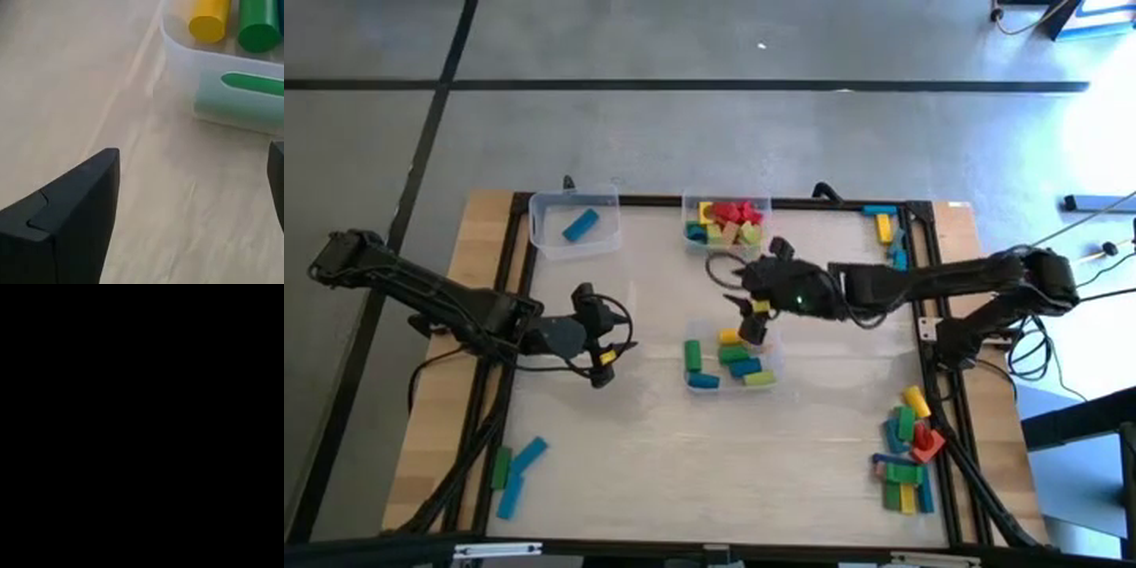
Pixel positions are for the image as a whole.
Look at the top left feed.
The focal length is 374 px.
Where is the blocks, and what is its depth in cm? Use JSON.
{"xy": [264, 2], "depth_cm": 28.4}
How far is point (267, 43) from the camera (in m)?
0.28
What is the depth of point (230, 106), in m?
0.24
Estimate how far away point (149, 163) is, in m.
0.25
